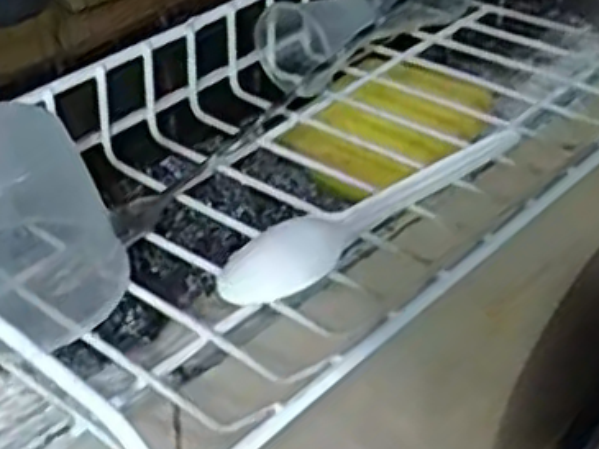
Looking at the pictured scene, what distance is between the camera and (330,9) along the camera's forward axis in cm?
46.3

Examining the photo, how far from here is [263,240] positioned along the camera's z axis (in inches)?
14.71

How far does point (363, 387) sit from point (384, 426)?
3.7 cm

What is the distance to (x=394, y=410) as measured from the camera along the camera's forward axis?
2.552 ft

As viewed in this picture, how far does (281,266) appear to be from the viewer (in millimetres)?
366

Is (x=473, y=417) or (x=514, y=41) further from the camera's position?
(x=473, y=417)

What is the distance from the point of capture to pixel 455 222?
0.390 meters

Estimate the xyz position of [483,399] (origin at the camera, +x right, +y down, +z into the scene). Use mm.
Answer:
(127, 122, 748)

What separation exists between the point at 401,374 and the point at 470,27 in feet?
1.004

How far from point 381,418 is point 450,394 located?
0.062 m

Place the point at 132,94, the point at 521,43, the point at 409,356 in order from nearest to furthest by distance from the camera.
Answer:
the point at 132,94
the point at 521,43
the point at 409,356

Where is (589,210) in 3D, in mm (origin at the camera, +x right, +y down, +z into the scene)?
(197, -10, 732)

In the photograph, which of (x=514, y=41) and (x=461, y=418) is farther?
(x=461, y=418)

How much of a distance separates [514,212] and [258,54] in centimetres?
17.3

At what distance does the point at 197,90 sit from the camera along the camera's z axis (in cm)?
46.5

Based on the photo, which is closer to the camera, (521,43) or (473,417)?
(521,43)

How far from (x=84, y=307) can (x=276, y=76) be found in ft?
0.567

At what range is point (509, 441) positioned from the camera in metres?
0.779

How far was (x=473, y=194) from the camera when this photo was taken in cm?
39.9

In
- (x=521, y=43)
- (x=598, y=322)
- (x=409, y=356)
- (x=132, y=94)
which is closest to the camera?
(x=132, y=94)

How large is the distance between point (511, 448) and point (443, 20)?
0.371 metres

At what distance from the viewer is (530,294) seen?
711mm

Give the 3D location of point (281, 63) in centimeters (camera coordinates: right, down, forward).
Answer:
(-0.8, -7.5, 48.8)
